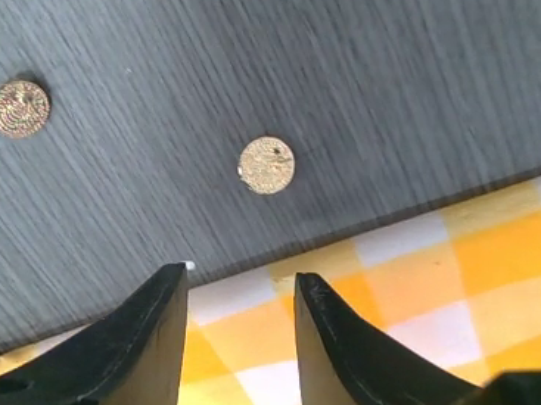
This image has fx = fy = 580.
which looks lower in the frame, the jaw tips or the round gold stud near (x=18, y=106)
the jaw tips
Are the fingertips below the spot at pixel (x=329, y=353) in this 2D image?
no
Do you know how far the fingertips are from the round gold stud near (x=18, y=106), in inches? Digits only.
2.8
